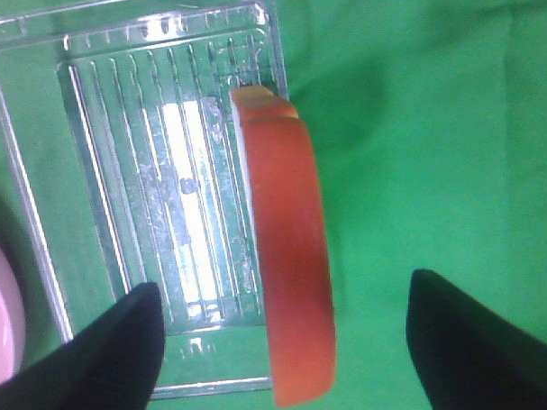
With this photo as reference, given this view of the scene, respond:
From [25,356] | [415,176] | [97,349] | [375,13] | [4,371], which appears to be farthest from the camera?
[25,356]

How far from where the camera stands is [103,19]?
23.8 cm

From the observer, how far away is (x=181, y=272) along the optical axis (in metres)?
0.274

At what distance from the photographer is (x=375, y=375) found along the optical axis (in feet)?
0.935

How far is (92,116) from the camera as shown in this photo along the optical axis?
25.3 cm

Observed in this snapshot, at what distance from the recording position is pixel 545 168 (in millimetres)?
246

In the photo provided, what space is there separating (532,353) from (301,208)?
0.203 feet

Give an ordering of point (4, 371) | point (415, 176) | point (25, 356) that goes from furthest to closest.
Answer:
point (25, 356)
point (4, 371)
point (415, 176)

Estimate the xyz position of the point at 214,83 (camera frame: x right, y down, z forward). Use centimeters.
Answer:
(-3.2, -6.6, 24.4)

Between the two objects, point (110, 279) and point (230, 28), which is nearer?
point (230, 28)

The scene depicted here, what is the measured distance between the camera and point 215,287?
27.4cm

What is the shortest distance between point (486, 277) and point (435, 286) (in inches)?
7.07

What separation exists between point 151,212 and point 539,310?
0.235 metres

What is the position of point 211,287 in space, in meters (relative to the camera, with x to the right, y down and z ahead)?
(-0.038, 0.050, 0.275)

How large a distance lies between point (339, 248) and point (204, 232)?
0.080 metres

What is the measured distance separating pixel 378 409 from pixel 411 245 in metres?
0.111

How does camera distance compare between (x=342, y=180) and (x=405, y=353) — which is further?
(x=405, y=353)

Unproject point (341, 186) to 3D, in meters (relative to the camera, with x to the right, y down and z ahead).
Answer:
(0.038, -0.011, 0.255)

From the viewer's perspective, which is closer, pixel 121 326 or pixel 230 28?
pixel 121 326

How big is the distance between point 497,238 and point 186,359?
7.94 inches

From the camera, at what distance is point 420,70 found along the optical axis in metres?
0.237

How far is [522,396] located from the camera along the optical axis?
69mm

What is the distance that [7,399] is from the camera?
69 mm
